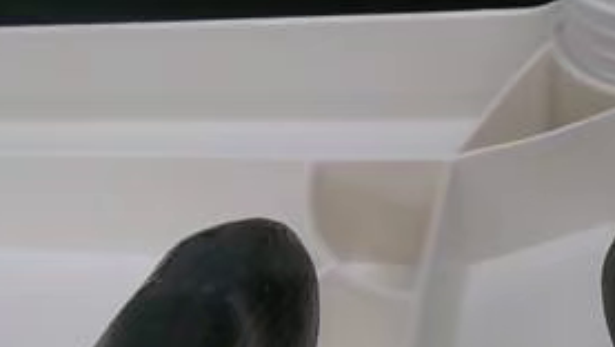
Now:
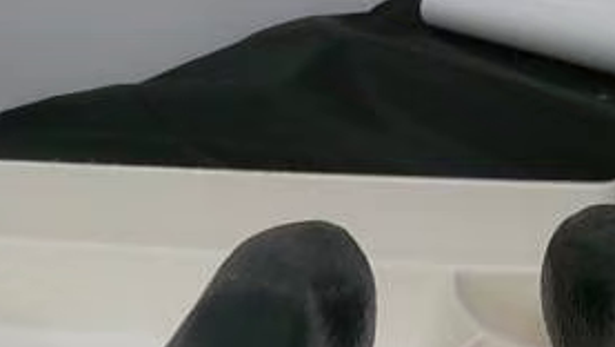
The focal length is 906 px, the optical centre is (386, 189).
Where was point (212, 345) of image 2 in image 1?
on the gripper
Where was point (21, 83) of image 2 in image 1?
out of view
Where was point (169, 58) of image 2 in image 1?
out of view
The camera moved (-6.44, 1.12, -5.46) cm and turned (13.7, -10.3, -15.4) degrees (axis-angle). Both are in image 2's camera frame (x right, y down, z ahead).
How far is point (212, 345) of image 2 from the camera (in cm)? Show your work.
Same point in image 1: it moves with the camera, so can't triangulate
Depth by eye ≈ 6.9 cm
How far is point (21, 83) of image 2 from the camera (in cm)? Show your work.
Same point in image 1: out of view, so can't triangulate
Depth by eye ≈ 46.8 cm
